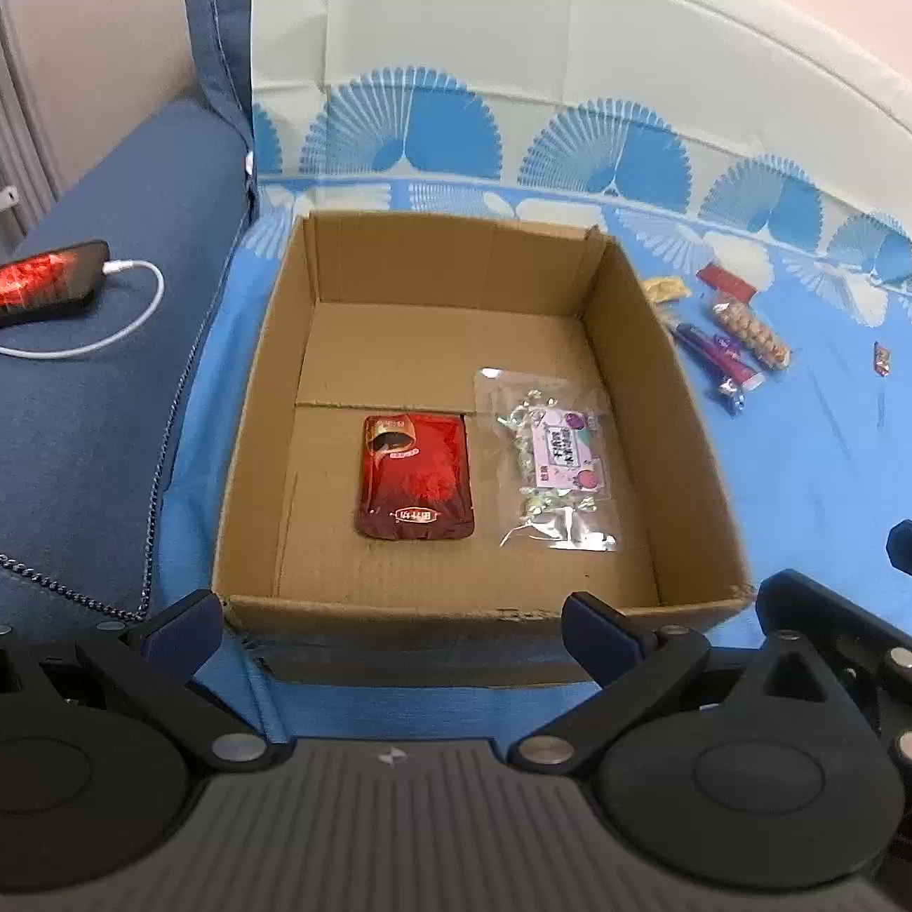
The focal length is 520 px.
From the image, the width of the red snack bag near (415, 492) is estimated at 3.0in.
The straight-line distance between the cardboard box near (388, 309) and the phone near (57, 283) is 11.6in.
